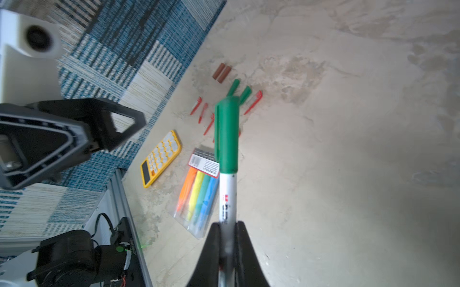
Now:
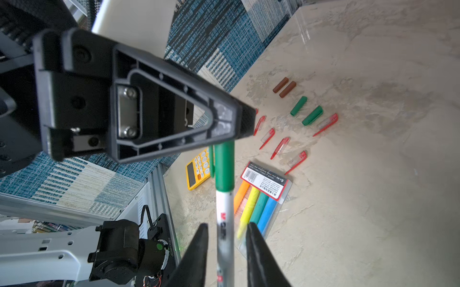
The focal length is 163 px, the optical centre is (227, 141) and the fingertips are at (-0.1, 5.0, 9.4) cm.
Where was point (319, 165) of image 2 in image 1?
[250, 139]
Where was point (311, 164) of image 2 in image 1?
[244, 139]
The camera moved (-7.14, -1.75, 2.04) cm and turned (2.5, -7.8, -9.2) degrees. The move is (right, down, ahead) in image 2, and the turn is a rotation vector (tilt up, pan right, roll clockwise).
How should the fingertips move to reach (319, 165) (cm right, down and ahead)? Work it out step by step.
In image 1: (250, 139)
Lens distortion: small
Without the rotation = (250, 139) rotated by (-2.5, 7.8, 9.2) degrees = (273, 152)
Parallax in x = 273 − 319 = -46 px
Pixels from centre = 273 − 227 = 46 px
Depth = (focal length × move right − pixels from centre × move ahead) / parallax = (163 × (-7.14) − 46 × 2.04) / (-46) = (-1163.82 − 93.84) / (-46) = -1257.66 / (-46) = 27.3 cm
Right of the camera ≈ 15.6 cm
Down from the camera ≈ 3.8 cm
Offset = (right, down, depth) − fingertips = (15.6, 3.8, 27.3) − (-0.1, 5.0, 9.4) = (15.7, -1.2, 17.9) cm
If I closed now, would that point be between the fingertips? no
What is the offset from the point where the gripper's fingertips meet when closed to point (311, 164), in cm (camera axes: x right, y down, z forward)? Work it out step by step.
In image 1: (244, 139)
Lens distortion: small
Without the rotation = (244, 139) rotated by (-2.5, 7.8, 9.2) degrees = (266, 151)
Parallax in x = 266 − 311 = -45 px
Pixels from centre = 266 − 227 = 39 px
Depth = (focal length × move right − pixels from centre × move ahead) / parallax = (163 × (-7.14) − 39 × 2.04) / (-45) = (-1163.82 − 79.56) / (-45) = -1243.38 / (-45) = 27.6 cm
Right of the camera ≈ 14.4 cm
Down from the camera ≈ 3.7 cm
Offset = (right, down, depth) − fingertips = (14.4, 3.7, 27.6) − (-0.1, 5.0, 9.4) = (14.5, -1.3, 18.2) cm
If I closed now, would that point be between the fingertips? no
